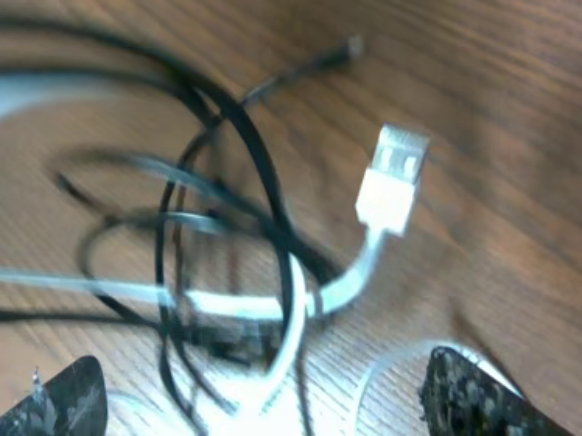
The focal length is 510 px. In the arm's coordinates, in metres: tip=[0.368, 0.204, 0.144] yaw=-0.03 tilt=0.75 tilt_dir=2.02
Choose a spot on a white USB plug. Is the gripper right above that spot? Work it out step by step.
White USB plug: at (385, 204)
Where the gripper would land: (384, 369)
Offset right in the picture ≈ 0.005 m
Offset up in the picture ≈ 0.076 m
Picture right, in the arm's axes = (cos(yaw), sin(yaw)) = (cos(-0.03), sin(-0.03)) = (1.000, -0.030)
Picture up, in the arm's axes = (-sin(yaw), cos(yaw)) = (0.030, 1.000)
Move = offset right × picture right + offset up × picture up = 0.005 × (1.000, -0.030) + 0.076 × (0.030, 1.000) = (0.007, 0.076) m
Target = tip + move = (0.368, 0.204) + (0.007, 0.076) = (0.375, 0.280) m
Distance to move = √(0.007² + 0.076²) = 0.076 m
Lined up (within 0.02 m)? 0.076 ≥ 0.02, so no
